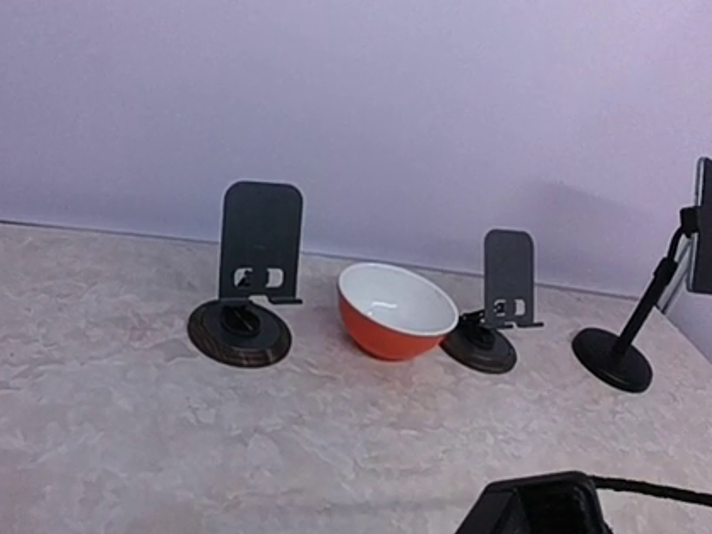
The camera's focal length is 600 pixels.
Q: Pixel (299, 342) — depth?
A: Its depth is about 54.6 cm.
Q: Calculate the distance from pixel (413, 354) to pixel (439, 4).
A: approx 38.1 cm
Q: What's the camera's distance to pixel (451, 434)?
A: It's roughly 49.3 cm from the lens.
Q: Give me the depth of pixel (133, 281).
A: I'd estimate 54.9 cm.
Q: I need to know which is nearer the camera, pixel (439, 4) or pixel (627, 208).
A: Looks like pixel (439, 4).
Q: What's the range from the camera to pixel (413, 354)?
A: The depth is 54.4 cm.
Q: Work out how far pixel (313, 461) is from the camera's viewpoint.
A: I'd say 42.0 cm.
